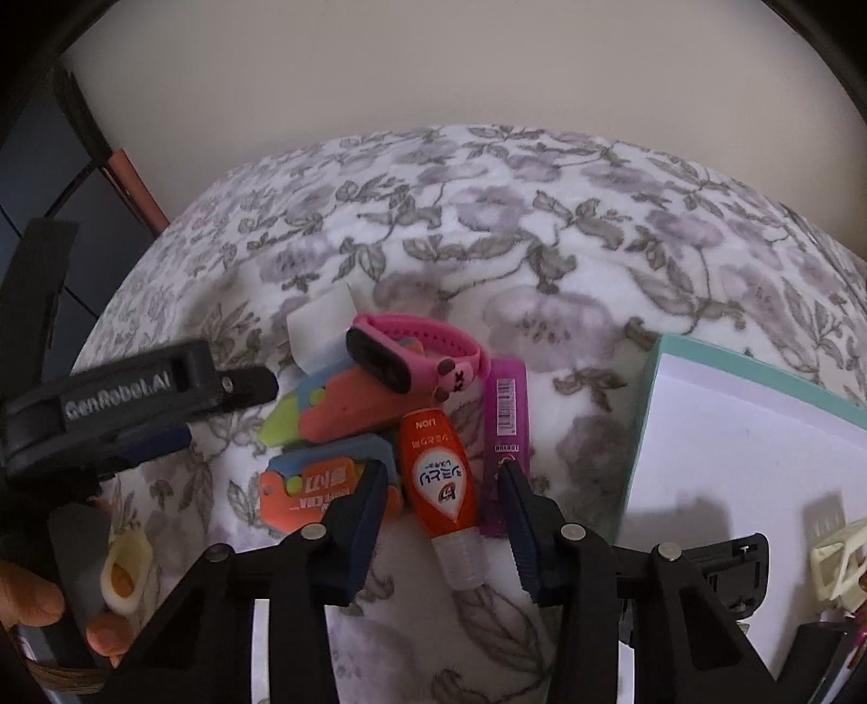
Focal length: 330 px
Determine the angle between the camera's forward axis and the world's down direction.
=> 35 deg
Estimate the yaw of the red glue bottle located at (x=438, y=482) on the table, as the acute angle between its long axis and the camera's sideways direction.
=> 77 deg
